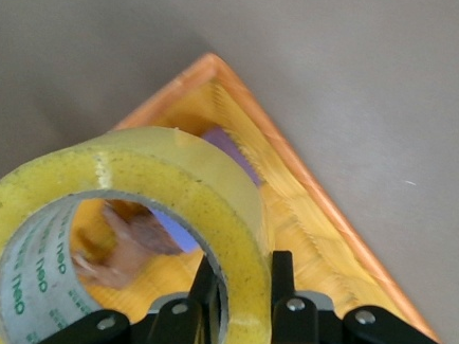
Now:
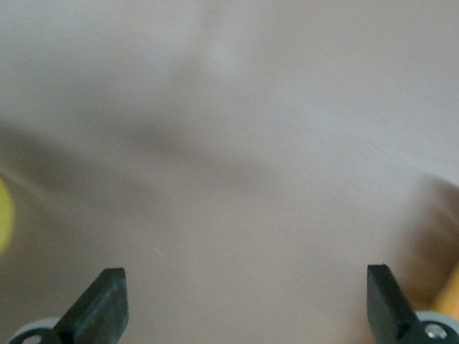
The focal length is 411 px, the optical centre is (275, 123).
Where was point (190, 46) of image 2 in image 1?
out of view
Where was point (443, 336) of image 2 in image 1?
on the gripper
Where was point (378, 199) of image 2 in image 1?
[130, 29]
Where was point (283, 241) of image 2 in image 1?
[22, 29]
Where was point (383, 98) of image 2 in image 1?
out of view
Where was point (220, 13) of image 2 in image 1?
out of view
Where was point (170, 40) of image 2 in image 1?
out of view
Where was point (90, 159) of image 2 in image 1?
out of view
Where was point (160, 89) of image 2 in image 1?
out of view
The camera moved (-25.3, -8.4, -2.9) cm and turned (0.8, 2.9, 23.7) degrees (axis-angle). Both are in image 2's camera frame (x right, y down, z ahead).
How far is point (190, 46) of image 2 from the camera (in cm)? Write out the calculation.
In image 1: out of view, so can't triangulate
Depth ≈ 35.4 cm
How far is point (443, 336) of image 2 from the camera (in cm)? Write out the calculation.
In image 1: it moves with the camera, so can't triangulate
Depth ≈ 10.1 cm
